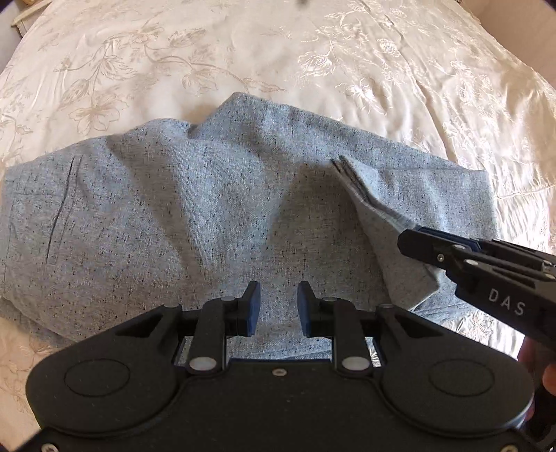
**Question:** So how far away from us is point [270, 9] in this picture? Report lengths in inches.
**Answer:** 14.1 in

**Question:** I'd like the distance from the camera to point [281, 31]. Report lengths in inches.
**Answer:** 13.1 in

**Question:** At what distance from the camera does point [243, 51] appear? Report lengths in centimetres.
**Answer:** 29.4 cm

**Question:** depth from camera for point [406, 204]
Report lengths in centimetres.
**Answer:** 23.6 cm

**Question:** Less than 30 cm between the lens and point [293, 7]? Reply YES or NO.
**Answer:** NO

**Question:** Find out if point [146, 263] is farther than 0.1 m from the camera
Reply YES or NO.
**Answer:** YES

